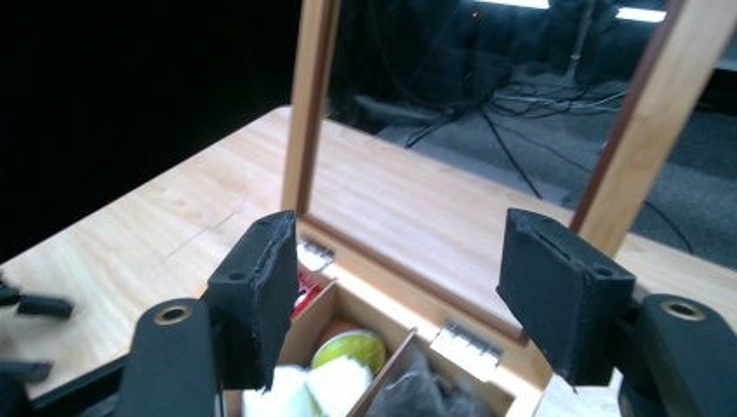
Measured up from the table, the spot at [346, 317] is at 0.04 metres.
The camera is 0.30 metres above the table.
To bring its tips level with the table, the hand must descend 0.21 metres.
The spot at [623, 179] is 0.18 metres above the table.
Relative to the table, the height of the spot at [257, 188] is 0.00 metres.
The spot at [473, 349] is 0.07 metres above the table.
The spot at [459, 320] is 0.08 metres above the table.
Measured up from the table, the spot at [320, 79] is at 0.18 metres.
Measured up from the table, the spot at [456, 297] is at 0.08 metres.
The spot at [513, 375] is 0.07 metres above the table.
